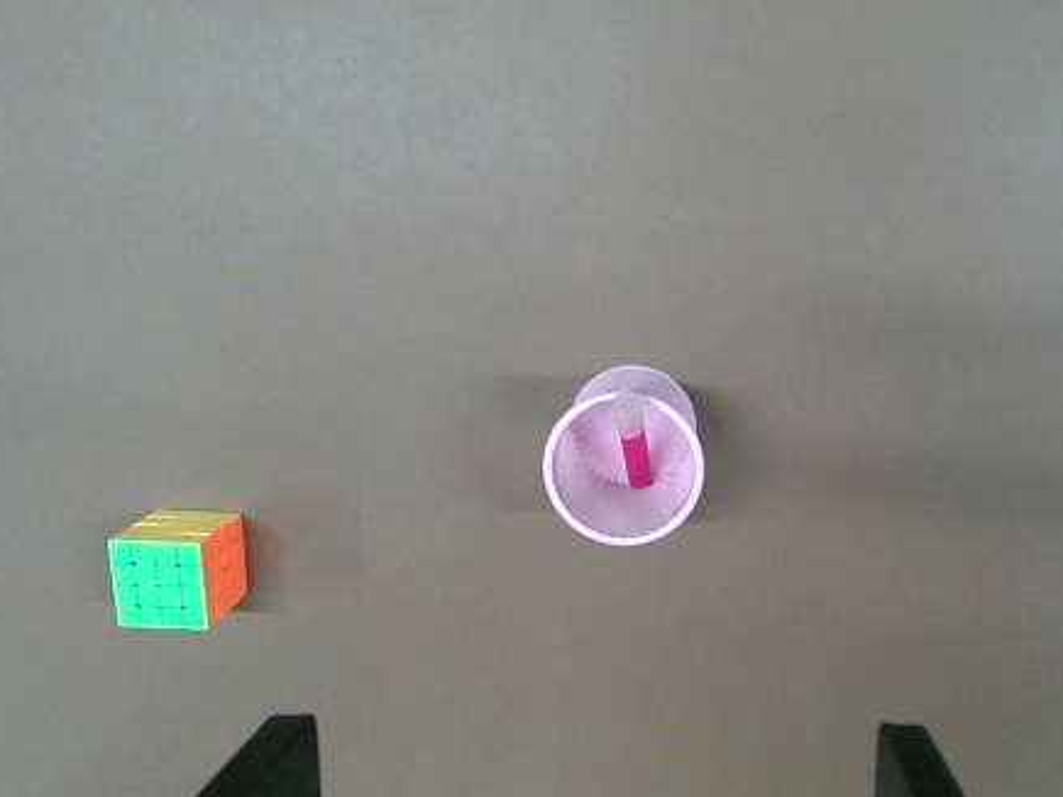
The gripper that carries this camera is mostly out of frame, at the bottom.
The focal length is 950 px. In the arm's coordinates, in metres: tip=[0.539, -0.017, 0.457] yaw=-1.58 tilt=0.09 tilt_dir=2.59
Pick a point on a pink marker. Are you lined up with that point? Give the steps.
Pink marker: pixel (631, 404)
Where the gripper would land: (673, 405)
Offset right in the picture ≈ -0.022 m
Offset up in the picture ≈ 0.010 m
Picture right, in the arm's axes = (cos(yaw), sin(yaw)) = (cos(-1.58), sin(-1.58)) = (-0.009, -1.000)
Picture up, in the arm's axes = (-sin(yaw), cos(yaw)) = (1.000, -0.009)
Move = offset right × picture right + offset up × picture up = -0.022 × (-0.009, -1.000) + 0.010 × (1.000, -0.009) = (0.010, 0.022) m
New position = tip + move = (0.539, -0.017) + (0.010, 0.022) = (0.549, 0.005) m
Length of the move = √(0.010² + 0.022²) = 0.024 m
Lined up (within 0.02 m)? 0.024 ≥ 0.02, so no
